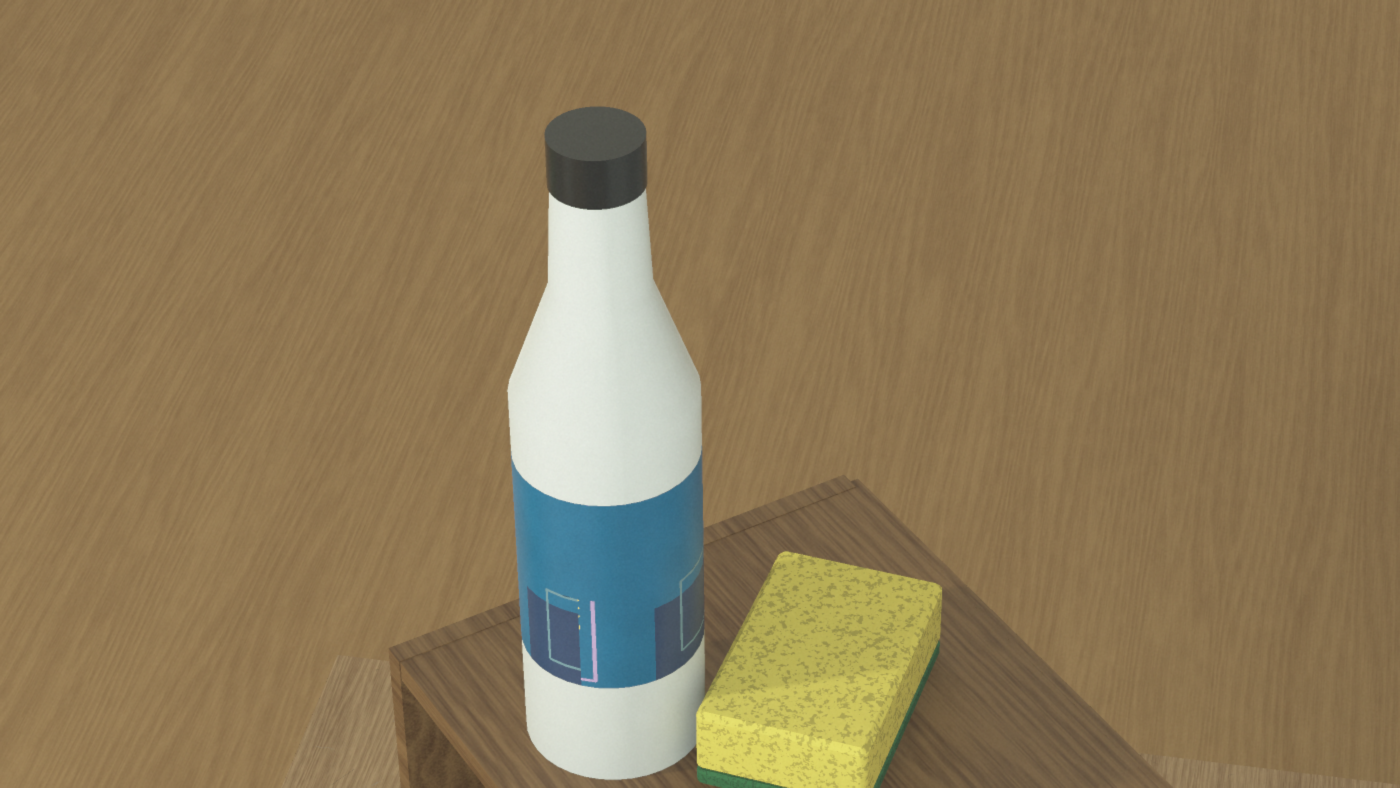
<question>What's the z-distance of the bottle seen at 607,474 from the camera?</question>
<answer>1.01 m.</answer>
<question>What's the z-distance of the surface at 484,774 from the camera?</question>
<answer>1.09 m.</answer>
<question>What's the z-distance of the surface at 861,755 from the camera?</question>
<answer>1.05 m.</answer>
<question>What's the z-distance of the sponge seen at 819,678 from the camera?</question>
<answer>1.08 m.</answer>
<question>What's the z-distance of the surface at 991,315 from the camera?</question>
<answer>3.68 m.</answer>
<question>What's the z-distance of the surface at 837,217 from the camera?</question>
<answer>3.84 m.</answer>
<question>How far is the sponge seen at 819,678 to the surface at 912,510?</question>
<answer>2.34 m.</answer>
